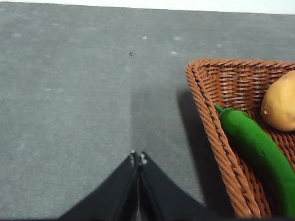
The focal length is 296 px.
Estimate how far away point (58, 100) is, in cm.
37.3
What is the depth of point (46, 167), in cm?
28.1
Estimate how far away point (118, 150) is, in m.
0.306
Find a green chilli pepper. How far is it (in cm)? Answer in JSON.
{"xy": [264, 156], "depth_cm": 25.5}
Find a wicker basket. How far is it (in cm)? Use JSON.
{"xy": [212, 108], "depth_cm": 27.1}
